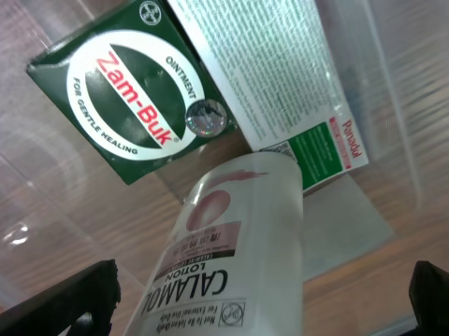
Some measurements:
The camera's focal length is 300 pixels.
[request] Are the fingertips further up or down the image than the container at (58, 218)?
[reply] In the image, the fingertips appear further down.
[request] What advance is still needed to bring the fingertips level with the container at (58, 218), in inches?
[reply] 3 in from the fingertips.
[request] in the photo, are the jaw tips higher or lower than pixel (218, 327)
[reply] In the photo, the jaw tips appear higher than pixel (218, 327).
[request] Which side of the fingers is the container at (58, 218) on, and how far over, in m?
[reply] Around 0.12 m to the left.
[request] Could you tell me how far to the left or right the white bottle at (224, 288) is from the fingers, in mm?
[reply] Roughly 10 mm to the left for the white bottle at (224, 288).
